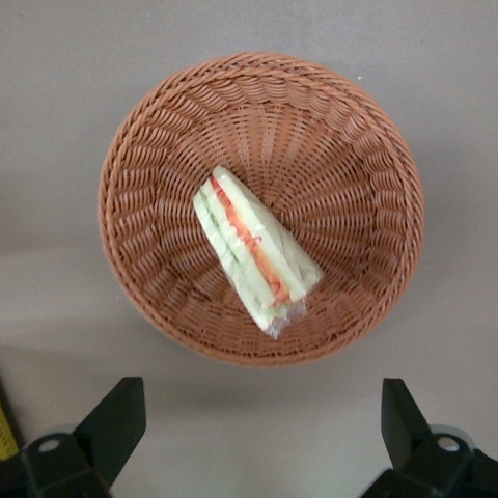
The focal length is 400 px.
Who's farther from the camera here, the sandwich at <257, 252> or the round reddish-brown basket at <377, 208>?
the round reddish-brown basket

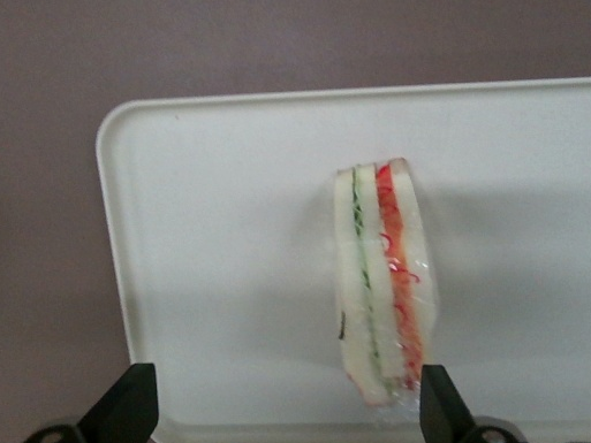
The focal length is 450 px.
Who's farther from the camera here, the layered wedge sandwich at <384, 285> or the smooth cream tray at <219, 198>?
the smooth cream tray

